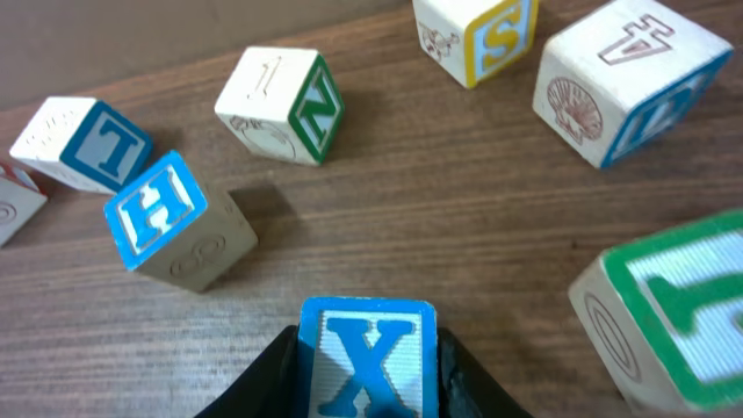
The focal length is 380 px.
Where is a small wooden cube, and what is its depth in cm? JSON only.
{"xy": [181, 231], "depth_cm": 10.9}
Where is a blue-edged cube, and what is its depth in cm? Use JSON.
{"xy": [81, 143], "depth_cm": 14.4}
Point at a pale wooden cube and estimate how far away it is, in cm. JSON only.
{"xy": [633, 63], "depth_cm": 9.5}
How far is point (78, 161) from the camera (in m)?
0.14
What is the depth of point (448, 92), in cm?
14.5
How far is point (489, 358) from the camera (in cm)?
10.2
